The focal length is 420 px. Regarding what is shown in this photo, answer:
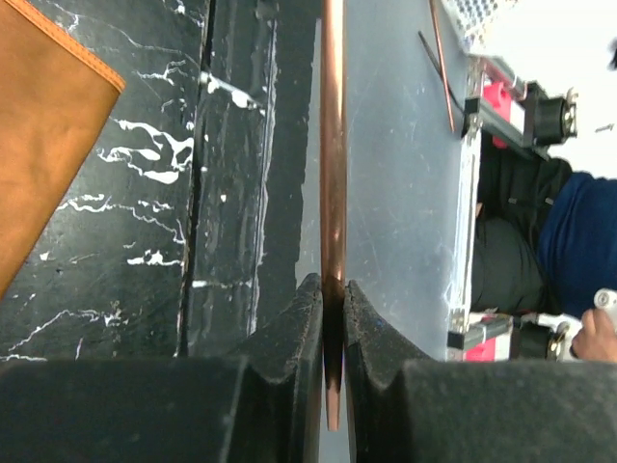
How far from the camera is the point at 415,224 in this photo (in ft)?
2.009

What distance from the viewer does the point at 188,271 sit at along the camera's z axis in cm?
35.0

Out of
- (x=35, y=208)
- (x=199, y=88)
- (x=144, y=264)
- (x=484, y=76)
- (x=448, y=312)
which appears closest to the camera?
(x=35, y=208)

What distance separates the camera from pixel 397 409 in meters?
0.035

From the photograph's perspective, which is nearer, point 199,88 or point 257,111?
point 199,88

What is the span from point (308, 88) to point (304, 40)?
4.8cm

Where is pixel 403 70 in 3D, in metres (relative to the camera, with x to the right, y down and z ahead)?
(0.132, -0.223, 0.572)

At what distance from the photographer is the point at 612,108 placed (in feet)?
2.867

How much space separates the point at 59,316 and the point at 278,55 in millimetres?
290

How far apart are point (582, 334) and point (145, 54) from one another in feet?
2.689

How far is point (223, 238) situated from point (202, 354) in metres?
0.100

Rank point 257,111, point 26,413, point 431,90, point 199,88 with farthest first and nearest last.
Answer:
point 431,90, point 257,111, point 199,88, point 26,413

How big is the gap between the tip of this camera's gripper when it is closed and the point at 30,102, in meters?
0.215

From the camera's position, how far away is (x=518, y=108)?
0.875m

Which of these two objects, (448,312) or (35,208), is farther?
(448,312)

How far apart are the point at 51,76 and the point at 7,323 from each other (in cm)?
15.0

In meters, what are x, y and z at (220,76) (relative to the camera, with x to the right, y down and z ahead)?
(-0.075, -0.133, 0.365)

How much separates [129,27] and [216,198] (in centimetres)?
14.1

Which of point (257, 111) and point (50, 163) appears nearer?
point (50, 163)

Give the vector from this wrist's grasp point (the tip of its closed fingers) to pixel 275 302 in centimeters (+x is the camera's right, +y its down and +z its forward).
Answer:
(-4.1, 5.1, 26.7)

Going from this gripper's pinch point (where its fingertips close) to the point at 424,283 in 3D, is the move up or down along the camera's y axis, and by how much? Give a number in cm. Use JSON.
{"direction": "down", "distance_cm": 6.2}

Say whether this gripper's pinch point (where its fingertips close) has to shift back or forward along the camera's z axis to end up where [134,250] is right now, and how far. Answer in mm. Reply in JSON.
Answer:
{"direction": "forward", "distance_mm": 169}

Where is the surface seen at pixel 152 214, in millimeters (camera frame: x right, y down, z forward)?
(-118, -13, 326)

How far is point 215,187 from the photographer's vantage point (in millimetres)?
365

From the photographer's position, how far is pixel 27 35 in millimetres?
238

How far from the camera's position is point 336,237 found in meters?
0.124

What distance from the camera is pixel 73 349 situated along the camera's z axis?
290mm
